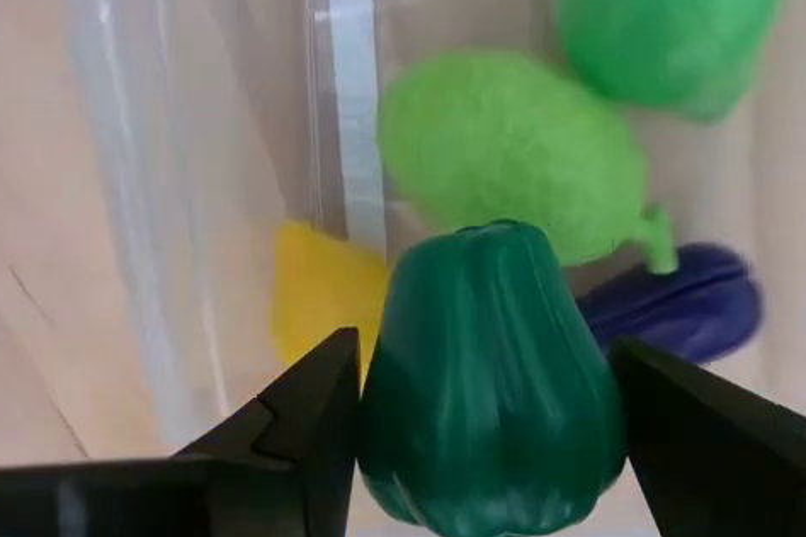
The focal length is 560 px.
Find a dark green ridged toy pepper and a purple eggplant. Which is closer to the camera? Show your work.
Dark green ridged toy pepper: at (493, 449), depth: about 8.5 cm
Purple eggplant: at (689, 311), depth: about 15.9 cm
Depths: 8.5 < 15.9
Answer: dark green ridged toy pepper
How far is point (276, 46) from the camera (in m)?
0.165
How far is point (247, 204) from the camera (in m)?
0.183
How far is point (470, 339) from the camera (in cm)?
8.9
